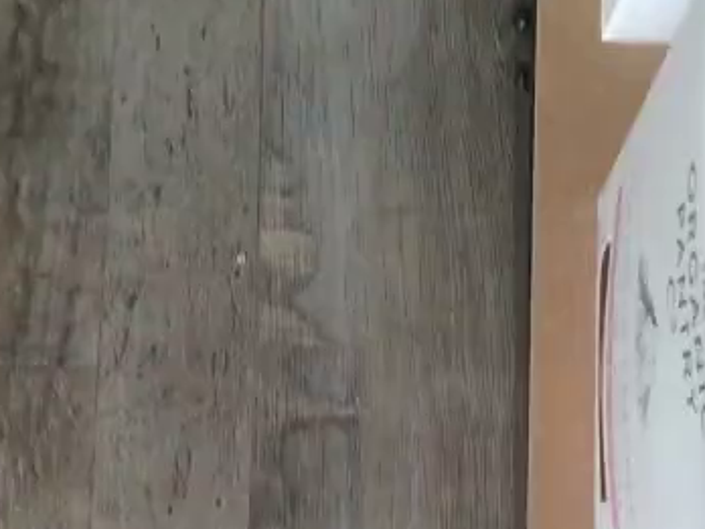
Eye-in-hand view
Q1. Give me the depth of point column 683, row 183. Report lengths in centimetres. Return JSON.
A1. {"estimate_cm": 22}

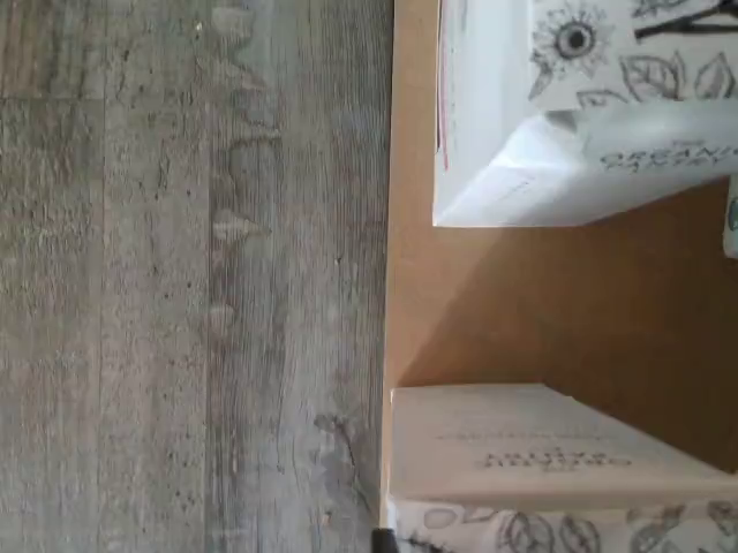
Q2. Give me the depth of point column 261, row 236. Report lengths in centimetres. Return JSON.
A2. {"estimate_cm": 37}

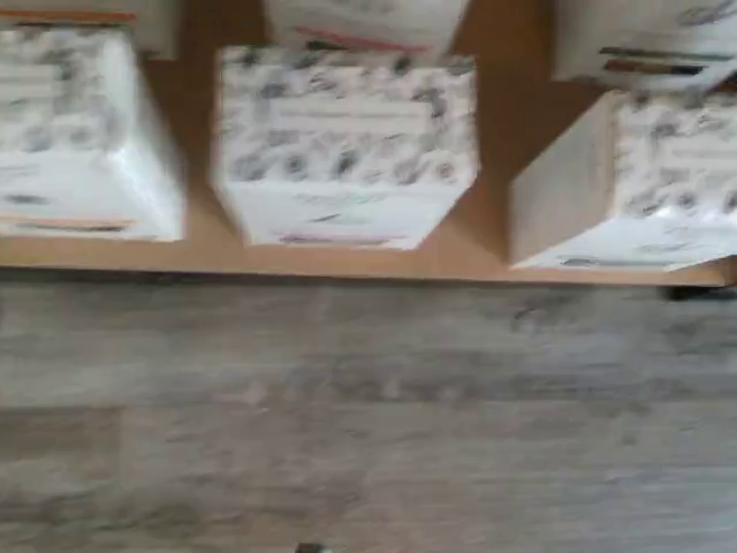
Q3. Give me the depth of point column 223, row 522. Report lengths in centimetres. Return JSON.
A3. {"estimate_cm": 54}

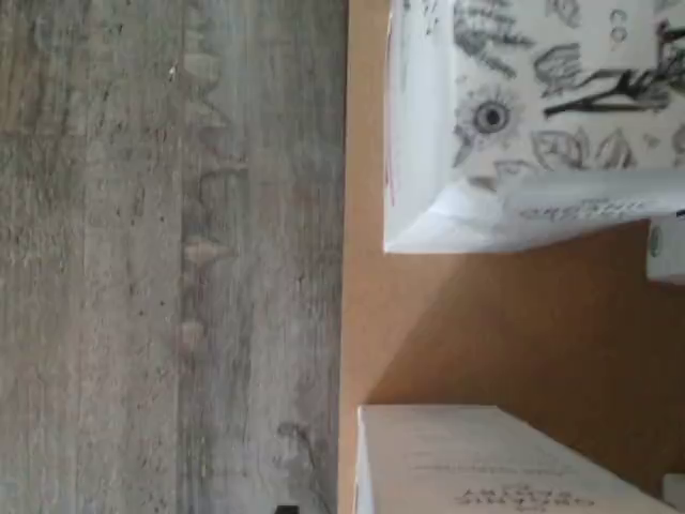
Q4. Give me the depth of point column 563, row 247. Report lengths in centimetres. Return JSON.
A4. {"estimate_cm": 31}

